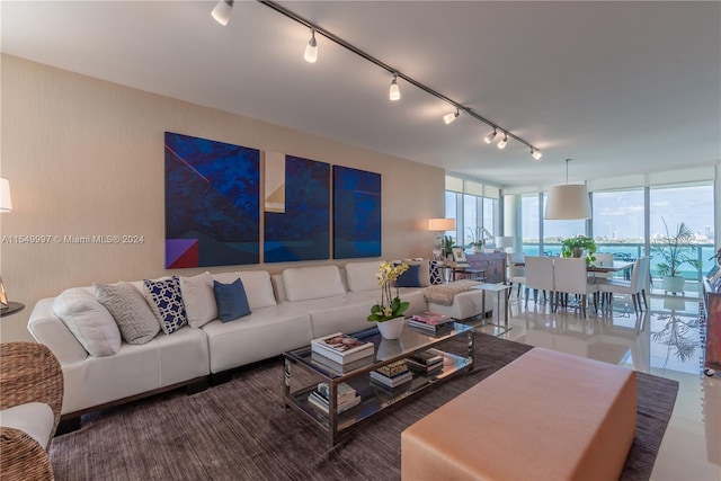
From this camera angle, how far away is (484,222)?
8.05m

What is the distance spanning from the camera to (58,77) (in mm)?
2535

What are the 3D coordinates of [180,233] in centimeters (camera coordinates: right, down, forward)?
(-181, -7, 313)

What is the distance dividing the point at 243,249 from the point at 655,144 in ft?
19.8

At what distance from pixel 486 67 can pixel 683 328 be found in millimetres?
4188

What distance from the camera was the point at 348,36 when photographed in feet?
6.96

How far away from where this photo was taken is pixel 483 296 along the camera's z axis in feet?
13.3

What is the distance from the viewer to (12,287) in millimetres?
2375

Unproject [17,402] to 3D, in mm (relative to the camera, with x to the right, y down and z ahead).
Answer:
(-1537, 727, 1391)

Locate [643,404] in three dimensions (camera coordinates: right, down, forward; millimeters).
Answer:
(2011, 1167, 2203)

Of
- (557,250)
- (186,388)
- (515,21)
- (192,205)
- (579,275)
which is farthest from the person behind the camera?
(557,250)

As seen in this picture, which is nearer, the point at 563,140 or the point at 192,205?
the point at 192,205

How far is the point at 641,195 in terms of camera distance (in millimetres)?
6613

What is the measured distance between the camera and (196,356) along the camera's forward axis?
95.1 inches

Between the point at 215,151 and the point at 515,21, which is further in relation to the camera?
the point at 215,151

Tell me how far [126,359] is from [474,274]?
16.5ft

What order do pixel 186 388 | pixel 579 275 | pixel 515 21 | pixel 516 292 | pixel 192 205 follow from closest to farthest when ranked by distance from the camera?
pixel 515 21 < pixel 186 388 < pixel 192 205 < pixel 579 275 < pixel 516 292

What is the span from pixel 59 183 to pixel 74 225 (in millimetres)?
361

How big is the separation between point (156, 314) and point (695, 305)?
7627 mm

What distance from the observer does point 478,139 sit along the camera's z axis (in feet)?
14.5

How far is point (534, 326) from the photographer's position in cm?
407

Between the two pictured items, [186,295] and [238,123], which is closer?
[186,295]

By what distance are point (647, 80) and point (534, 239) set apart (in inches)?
243
